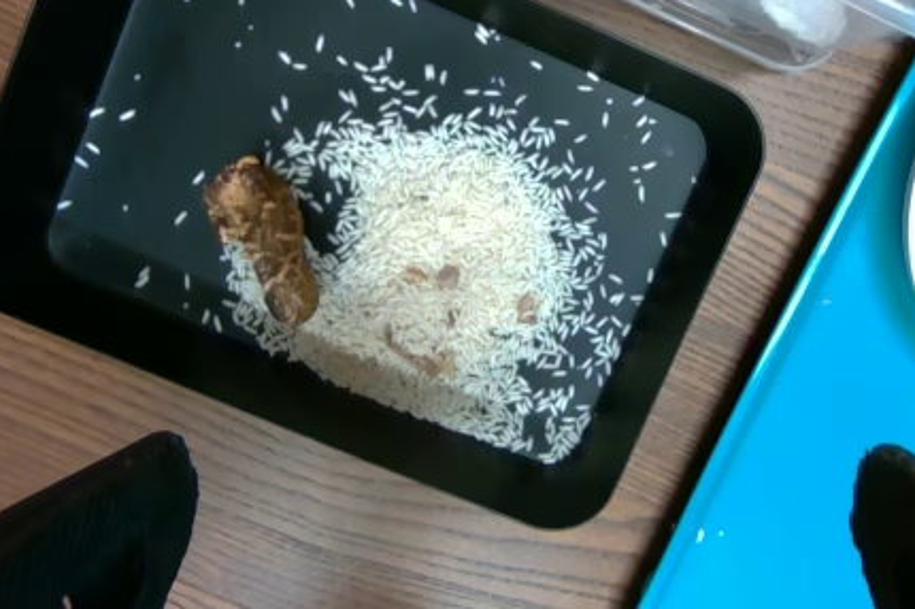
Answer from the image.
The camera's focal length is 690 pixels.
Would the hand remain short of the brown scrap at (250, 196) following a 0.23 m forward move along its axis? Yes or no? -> no
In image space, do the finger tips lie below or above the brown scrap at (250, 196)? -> below
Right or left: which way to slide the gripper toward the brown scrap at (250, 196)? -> left
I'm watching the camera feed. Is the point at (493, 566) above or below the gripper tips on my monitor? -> below
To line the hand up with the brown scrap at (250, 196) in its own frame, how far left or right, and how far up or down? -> 0.108 m left and 0.036 m down
